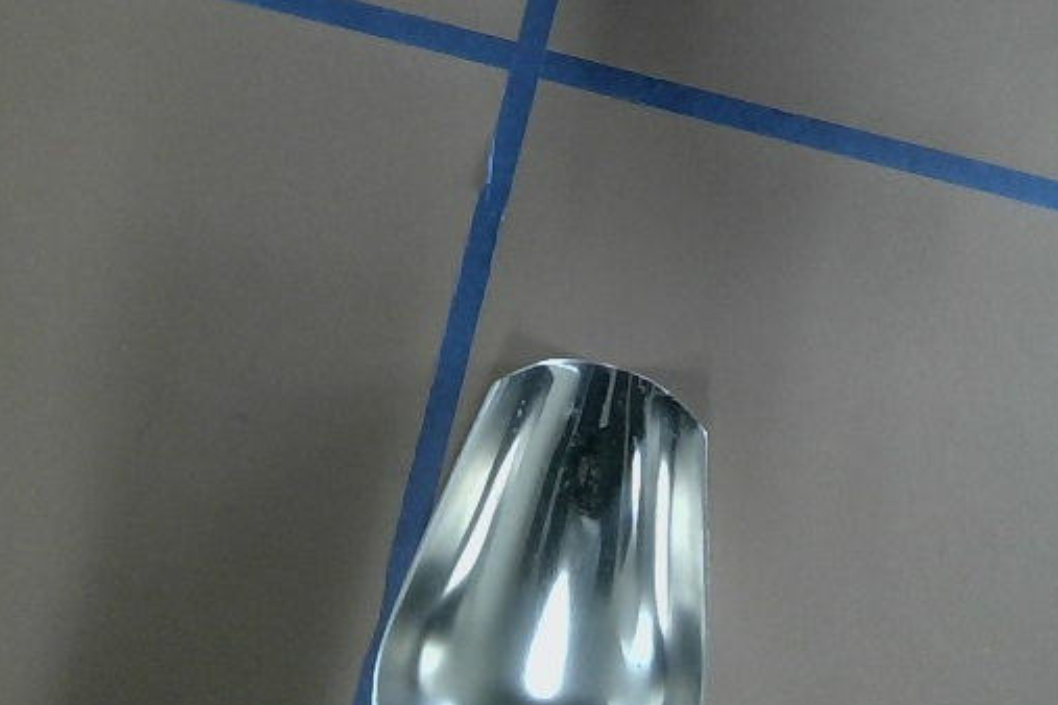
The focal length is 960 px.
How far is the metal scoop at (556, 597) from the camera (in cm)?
30.2
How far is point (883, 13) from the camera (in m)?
0.331
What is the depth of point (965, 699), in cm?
33.4
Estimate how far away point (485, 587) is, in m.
0.300
